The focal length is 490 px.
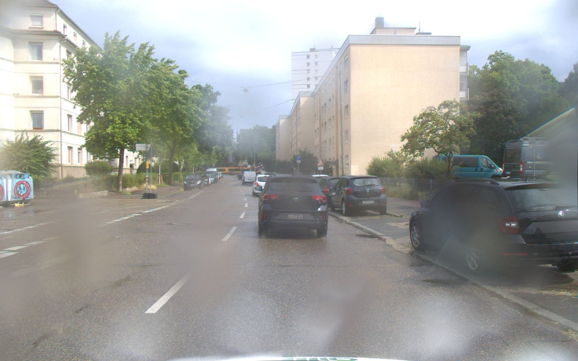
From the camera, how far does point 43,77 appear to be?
147 ft

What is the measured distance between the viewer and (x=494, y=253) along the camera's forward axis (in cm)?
721

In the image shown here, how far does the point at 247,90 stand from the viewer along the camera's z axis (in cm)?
4471

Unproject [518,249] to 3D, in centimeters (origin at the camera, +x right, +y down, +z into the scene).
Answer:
(322, 99, 697)

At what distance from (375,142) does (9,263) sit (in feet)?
158

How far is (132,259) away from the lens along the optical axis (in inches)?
347

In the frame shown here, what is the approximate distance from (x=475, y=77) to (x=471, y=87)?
4.64 ft

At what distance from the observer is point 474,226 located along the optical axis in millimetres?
7574

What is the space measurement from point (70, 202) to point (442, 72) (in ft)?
137

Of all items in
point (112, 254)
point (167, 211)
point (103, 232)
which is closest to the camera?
point (112, 254)

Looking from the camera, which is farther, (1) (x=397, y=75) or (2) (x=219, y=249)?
(1) (x=397, y=75)

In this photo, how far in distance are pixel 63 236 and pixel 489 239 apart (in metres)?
9.64

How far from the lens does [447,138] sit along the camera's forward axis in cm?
2491

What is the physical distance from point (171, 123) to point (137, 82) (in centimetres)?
388

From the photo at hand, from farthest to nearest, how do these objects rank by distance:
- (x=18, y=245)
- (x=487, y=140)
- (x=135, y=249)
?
(x=487, y=140) > (x=18, y=245) > (x=135, y=249)

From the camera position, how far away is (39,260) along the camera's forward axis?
8.75 metres

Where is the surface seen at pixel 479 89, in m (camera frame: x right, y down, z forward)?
(23.01, -10.42, 60.18)

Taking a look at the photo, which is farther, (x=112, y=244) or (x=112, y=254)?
(x=112, y=244)

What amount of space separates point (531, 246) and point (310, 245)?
5340 mm

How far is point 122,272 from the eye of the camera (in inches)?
303

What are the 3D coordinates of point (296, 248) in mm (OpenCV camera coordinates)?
(60, 1567, 11286)

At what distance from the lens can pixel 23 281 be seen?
7052 mm

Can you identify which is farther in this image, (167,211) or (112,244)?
(167,211)
